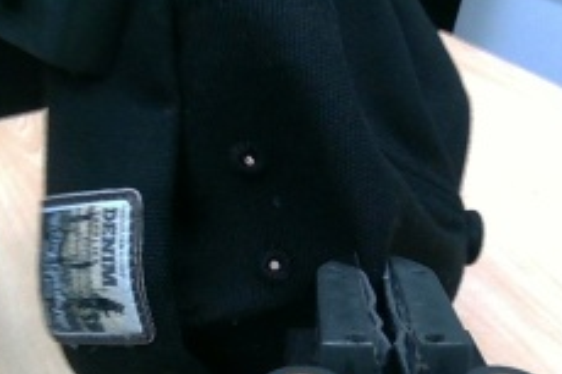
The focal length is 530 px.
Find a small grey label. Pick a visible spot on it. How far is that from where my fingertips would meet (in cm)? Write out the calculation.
Where the fingertips would meet: pixel (366, 297), depth ~ 11.2 cm
Small grey label: pixel (94, 267), depth ~ 9.2 cm
Ahead = object depth - fingertip depth = 9.2 - 11.2 = -2.0 cm
Right of the fingertips ~ -4.9 cm
Down from the fingertips ~ -0.6 cm
Total distance = sqrt(ahead**2 + right**2 + down**2) = sqrt((-2.0)**2 + (-4.9)**2 + (-0.6)**2) = 5.3 cm
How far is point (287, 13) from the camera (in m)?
0.088
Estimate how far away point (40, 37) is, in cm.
10.4
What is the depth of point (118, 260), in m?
0.091
